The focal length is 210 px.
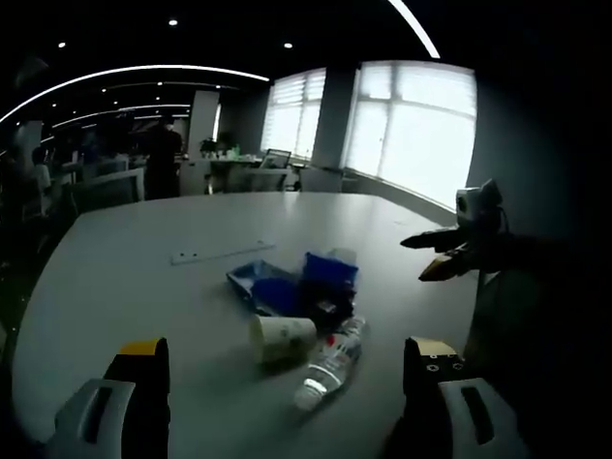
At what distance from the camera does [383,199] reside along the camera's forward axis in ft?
4.777

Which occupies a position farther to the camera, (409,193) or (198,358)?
(409,193)

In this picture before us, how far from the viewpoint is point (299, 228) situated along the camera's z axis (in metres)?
0.746

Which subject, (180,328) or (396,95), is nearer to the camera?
(180,328)

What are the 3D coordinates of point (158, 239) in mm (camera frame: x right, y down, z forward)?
(-465, 24, 528)

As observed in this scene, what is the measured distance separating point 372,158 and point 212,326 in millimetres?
2696

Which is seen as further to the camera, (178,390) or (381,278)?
(381,278)

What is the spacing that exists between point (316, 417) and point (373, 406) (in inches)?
3.51

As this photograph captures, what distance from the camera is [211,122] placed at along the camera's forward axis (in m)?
4.463

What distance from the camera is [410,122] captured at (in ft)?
6.498

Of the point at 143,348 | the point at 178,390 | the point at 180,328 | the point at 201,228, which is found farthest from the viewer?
the point at 201,228

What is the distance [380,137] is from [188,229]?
2.506 meters

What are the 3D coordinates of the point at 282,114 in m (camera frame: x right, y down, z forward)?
(-0.470, -2.411, 3.810)

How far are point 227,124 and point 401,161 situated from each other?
17.048 feet

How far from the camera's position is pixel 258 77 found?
3920mm

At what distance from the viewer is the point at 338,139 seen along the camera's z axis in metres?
2.831

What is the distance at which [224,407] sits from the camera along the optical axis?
180 millimetres

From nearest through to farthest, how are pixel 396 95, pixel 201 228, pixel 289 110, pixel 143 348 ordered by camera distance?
pixel 143 348 → pixel 201 228 → pixel 396 95 → pixel 289 110

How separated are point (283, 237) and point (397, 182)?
2107mm

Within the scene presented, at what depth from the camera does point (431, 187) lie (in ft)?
6.346

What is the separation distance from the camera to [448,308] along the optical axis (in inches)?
16.85

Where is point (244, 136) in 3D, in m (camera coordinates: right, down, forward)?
(-1.600, -2.507, 4.899)

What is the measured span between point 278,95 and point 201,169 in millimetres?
2458
